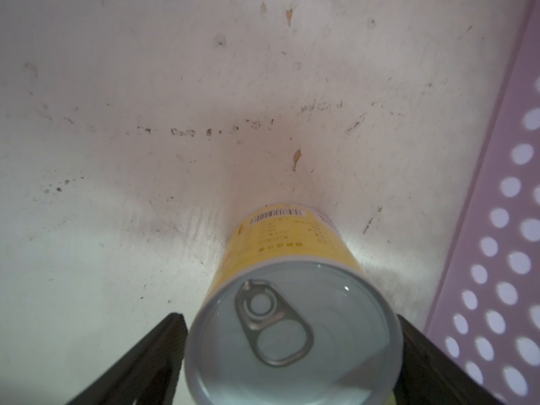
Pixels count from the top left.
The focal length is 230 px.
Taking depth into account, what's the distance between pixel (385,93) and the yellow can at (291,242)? My estimate is 8.9 cm.
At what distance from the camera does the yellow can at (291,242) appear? Somewhere near 8.2 cm.
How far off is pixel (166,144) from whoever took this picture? Pixel (166,144) sits about 12.0 cm away.
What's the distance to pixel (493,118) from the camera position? Estimated at 11.3 cm.
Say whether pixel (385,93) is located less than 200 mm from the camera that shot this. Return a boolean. true
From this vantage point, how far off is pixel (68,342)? It's 15.0 cm away.
